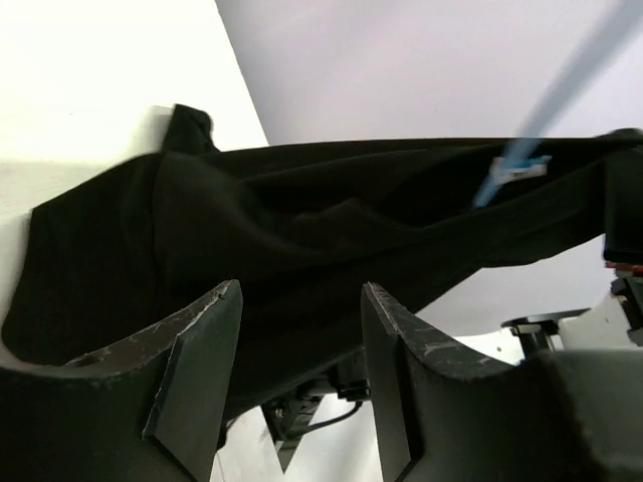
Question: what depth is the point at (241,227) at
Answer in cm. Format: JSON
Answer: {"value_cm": 21.6}

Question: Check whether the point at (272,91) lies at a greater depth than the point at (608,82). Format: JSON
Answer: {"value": true}

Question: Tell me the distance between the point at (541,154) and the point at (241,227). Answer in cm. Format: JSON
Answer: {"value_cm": 16.0}

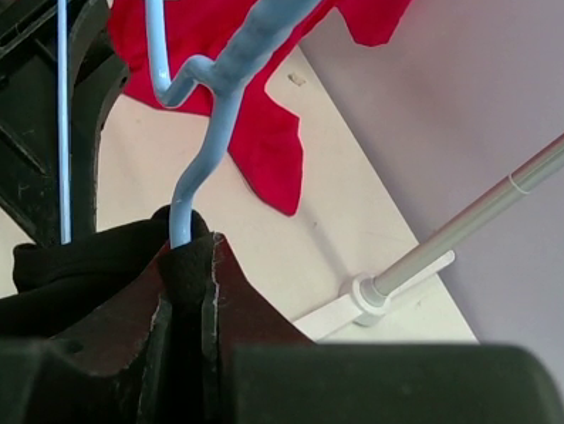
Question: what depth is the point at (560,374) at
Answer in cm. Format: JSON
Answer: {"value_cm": 72.0}

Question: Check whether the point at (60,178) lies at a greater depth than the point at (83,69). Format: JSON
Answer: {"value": false}

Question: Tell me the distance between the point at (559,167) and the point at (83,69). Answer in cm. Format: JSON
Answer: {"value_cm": 39.6}

